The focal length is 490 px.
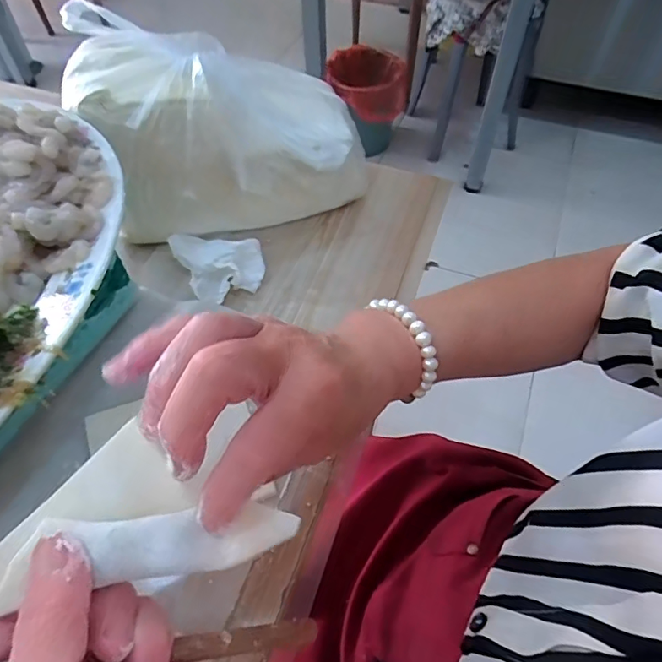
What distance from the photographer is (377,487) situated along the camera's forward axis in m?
0.518

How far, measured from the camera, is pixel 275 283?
389 millimetres

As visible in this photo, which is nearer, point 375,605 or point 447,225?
point 375,605

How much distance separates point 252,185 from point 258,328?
0.171 m

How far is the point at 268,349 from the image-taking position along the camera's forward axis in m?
0.197

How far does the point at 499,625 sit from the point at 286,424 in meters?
0.193

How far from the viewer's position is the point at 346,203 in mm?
430

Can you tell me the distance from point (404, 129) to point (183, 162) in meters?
1.527

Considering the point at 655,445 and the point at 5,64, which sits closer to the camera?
the point at 655,445

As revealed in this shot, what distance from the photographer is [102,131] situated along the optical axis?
0.325 meters

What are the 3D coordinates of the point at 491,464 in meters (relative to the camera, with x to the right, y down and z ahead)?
(0.165, 0.137, 0.507)

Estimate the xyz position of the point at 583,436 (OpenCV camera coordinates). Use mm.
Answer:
(394, 165, 771)

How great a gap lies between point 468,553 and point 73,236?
351mm

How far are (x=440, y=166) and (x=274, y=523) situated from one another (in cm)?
174.0

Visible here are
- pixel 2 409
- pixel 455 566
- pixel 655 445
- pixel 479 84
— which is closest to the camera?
pixel 2 409

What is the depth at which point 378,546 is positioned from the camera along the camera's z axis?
0.495 m

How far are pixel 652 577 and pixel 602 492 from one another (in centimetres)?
5.5

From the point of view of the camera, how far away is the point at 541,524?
0.308 meters

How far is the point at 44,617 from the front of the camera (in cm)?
16.4

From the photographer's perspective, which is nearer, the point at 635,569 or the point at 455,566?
the point at 635,569

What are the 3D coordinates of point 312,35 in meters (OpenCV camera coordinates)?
(-0.048, -0.778, 1.303)

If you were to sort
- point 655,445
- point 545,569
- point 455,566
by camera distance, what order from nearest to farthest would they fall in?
point 655,445
point 545,569
point 455,566

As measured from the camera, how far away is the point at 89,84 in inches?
12.93
